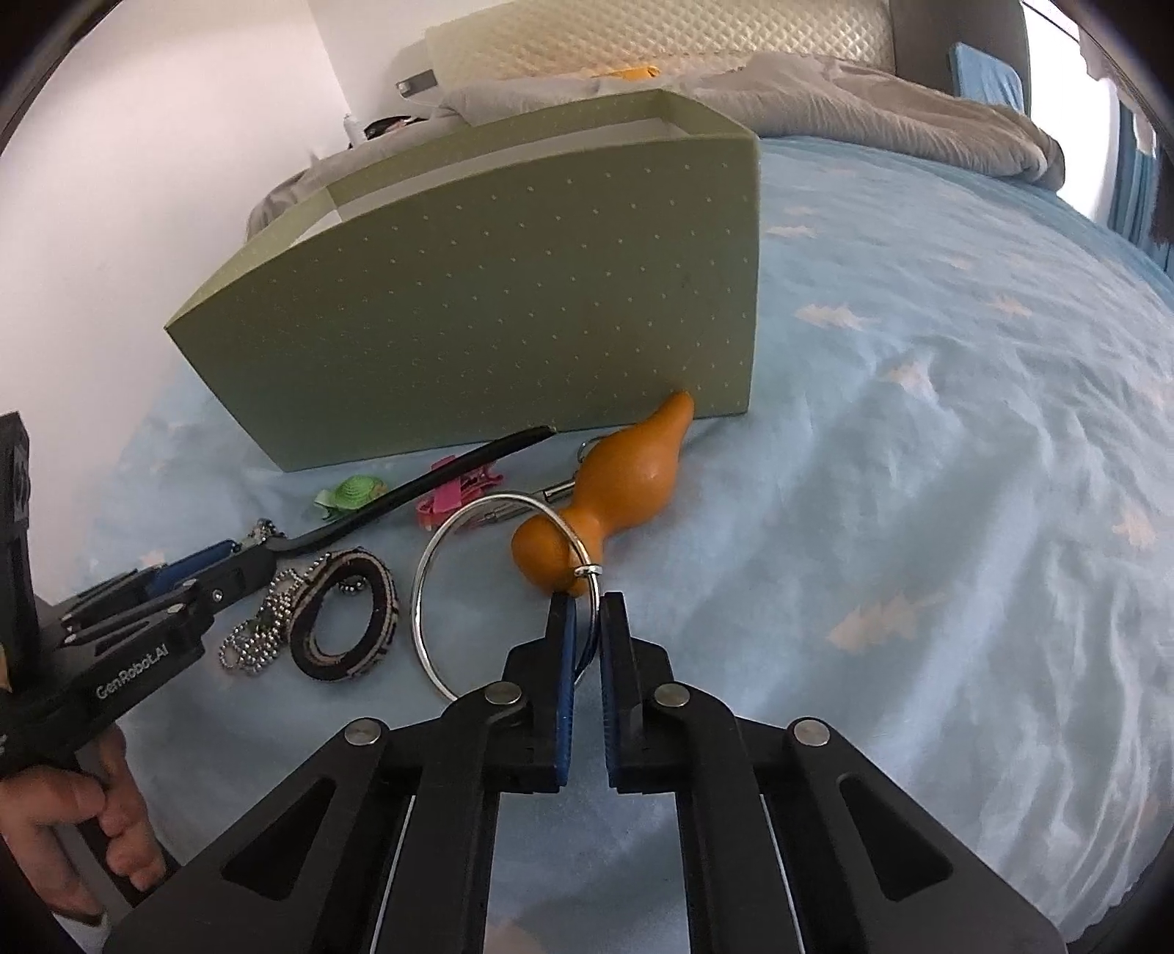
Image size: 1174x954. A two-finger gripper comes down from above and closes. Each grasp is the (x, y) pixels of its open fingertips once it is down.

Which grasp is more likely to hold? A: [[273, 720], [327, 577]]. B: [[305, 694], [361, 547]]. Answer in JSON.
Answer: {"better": "B", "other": "finger_hits_object"}

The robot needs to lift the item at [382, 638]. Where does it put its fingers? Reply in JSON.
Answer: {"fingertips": [[294, 698], [394, 538]]}

